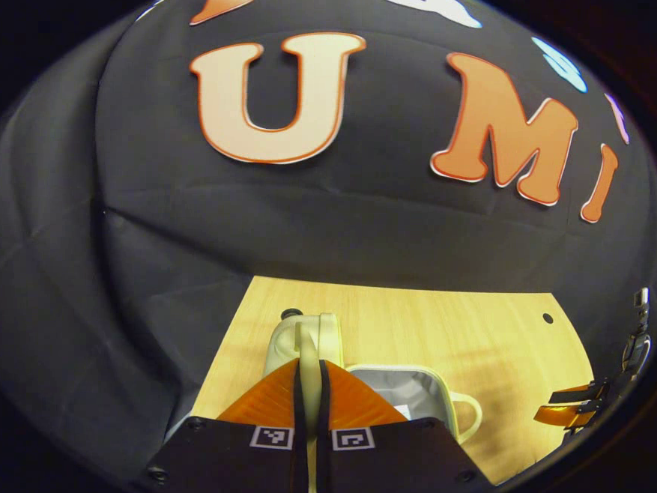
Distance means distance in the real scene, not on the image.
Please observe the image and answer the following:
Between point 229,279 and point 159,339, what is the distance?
1.342 feet

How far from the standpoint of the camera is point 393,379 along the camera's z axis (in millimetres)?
410

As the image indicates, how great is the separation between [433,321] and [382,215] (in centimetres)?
38.1

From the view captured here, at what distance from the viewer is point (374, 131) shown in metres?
0.385

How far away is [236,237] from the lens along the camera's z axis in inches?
22.44

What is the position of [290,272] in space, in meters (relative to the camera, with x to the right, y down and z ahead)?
(-0.106, 0.081, 0.652)

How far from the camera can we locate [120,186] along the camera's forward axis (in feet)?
1.421

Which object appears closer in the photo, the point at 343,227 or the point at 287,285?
the point at 343,227

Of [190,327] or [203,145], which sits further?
[190,327]

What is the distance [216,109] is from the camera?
0.346 metres

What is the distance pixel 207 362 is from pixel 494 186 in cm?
117.3

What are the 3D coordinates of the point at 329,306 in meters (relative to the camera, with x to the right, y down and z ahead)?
(0.003, 0.191, 0.649)

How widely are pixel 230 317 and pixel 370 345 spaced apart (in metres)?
0.510

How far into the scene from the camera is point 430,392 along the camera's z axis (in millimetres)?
376

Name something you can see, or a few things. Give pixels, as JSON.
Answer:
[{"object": "suitcase lid", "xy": [309, 345]}]

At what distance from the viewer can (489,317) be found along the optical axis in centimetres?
61.6

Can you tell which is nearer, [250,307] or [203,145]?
[203,145]

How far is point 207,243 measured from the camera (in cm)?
58.2
